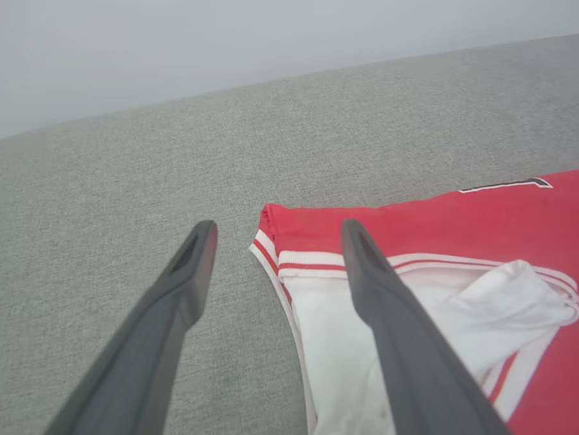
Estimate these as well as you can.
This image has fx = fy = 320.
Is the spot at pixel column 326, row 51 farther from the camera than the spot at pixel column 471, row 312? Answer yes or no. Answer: yes
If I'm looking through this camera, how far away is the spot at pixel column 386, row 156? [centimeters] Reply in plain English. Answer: 27.4 cm, roughly.
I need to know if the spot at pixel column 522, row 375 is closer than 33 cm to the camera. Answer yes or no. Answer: yes
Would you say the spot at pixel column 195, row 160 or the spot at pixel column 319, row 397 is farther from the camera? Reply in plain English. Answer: The spot at pixel column 195, row 160.
